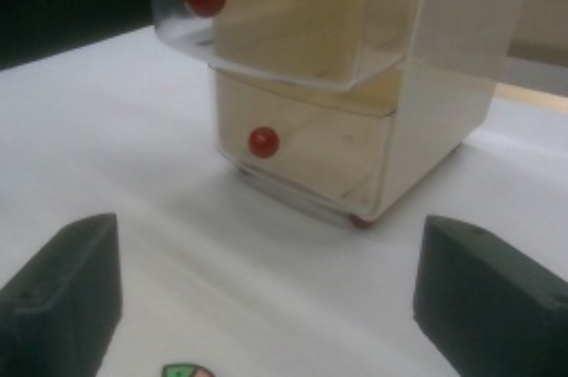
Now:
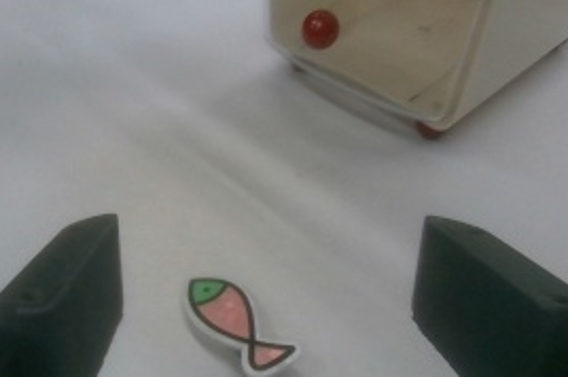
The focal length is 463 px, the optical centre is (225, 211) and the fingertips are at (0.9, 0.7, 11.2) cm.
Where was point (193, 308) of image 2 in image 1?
out of view
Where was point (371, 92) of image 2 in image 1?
[310, 191]
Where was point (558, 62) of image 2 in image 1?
[456, 162]
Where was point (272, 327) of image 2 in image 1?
out of view
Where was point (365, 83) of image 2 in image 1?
[304, 184]
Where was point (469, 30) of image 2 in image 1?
[381, 142]
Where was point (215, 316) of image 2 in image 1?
out of view
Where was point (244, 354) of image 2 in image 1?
out of view
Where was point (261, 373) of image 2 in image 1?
out of view
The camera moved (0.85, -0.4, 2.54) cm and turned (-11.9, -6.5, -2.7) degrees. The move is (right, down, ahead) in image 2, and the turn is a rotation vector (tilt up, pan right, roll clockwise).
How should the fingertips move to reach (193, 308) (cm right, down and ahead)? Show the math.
Same point in image 1: out of view, so can't triangulate
Depth ≈ 17.3 cm
Right of the camera = (x - centre x) · depth / focal length = (193 - 225) · 17.3 / 463 = -1.2 cm
Down from the camera = (y - centre y) · depth / focal length = (308 - 211) · 17.3 / 463 = 3.6 cm
Offset = (right, down, depth) - fingertips = (-1.2, 3.6, 17.3) - (0.9, 0.7, 11.2) = (-2.1, 2.9, 6.1) cm
Would closing now pinch that exact spot? no
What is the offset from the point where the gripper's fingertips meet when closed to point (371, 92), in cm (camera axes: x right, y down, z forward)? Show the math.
Same point in image 1: (310, 191)
Lens distortion: small
With the camera's turn undone = (310, 191) rotated by (11.9, 6.5, 2.7) degrees = (373, 96)
Shift in y = 96 - 92 = 4 px, too small to triangulate
Depth ≈ 22.4 cm
Right of the camera = (x - centre x) · depth / focal length = (371 - 225) · 22.4 / 463 = 7.1 cm
Down from the camera = (y - centre y) · depth / focal length = (92 - 211) · 22.4 / 463 = -5.8 cm
Offset = (right, down, depth) - fingertips = (7.1, -5.8, 22.4) - (0.9, 0.7, 11.2) = (6.2, -6.5, 11.2) cm
Would closing now pinch that exact spot? no
